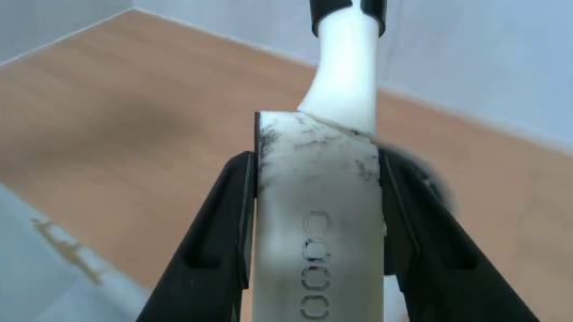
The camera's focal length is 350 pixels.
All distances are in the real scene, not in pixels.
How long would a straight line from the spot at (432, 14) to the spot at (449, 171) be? approximately 10.8 inches
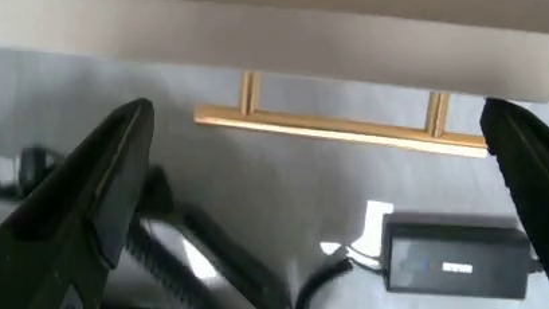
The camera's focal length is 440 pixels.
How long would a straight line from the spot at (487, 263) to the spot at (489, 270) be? approximately 0.5 inches
